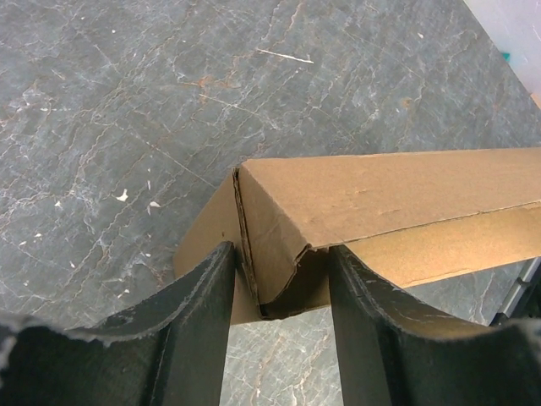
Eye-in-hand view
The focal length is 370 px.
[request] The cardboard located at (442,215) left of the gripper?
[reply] Nope
